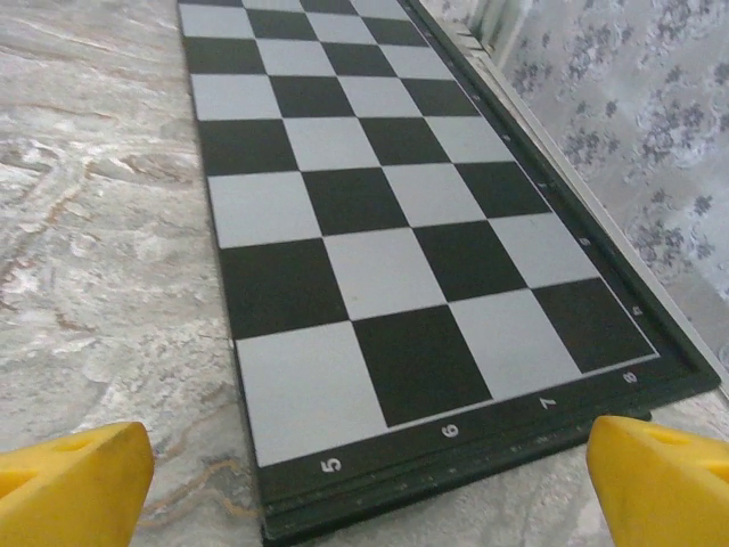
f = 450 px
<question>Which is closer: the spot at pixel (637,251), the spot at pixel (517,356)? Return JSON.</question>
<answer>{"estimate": "spot at pixel (517,356)"}</answer>
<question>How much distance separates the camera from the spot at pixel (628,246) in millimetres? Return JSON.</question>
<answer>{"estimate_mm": 359}</answer>
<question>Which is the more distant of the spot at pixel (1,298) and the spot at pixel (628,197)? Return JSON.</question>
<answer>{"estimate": "spot at pixel (628,197)"}</answer>
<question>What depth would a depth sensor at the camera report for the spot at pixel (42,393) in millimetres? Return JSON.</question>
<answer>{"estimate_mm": 161}</answer>
